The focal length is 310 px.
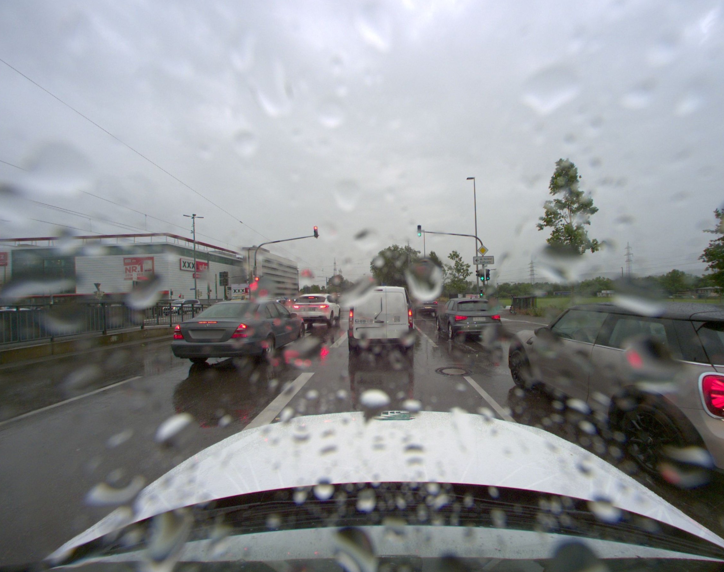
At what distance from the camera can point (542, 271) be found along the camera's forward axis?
20.9 meters

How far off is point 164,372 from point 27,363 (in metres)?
3.76

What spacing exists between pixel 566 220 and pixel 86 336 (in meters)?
20.5

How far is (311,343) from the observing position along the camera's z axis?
47.4 ft

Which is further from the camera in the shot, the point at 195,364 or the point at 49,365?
the point at 49,365

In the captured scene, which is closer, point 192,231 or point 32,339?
point 32,339

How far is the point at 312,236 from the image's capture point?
23.6 metres

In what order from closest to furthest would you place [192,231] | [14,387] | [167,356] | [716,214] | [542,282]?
1. [167,356]
2. [14,387]
3. [542,282]
4. [716,214]
5. [192,231]

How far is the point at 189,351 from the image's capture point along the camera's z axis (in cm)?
631

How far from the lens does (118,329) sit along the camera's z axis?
10.6m

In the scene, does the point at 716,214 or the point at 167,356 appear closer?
the point at 167,356

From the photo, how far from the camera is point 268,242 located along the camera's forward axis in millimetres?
23892

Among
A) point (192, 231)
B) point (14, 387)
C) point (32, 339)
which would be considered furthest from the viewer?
point (192, 231)

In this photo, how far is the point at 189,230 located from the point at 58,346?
44762 mm

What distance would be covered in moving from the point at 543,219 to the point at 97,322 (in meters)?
19.6

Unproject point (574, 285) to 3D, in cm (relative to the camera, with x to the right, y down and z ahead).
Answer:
(1131, -2, 1559)

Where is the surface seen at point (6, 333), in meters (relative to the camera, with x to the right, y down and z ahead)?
(-7.86, 1.05, 7.49)

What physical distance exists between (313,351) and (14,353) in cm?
901

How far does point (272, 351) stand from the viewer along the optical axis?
258 inches

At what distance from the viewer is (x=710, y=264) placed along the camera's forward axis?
28245 mm

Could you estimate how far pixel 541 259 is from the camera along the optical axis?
68.3 feet

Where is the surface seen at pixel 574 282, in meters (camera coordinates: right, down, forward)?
(11.31, -0.20, 15.61)

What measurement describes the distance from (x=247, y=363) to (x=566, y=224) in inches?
708
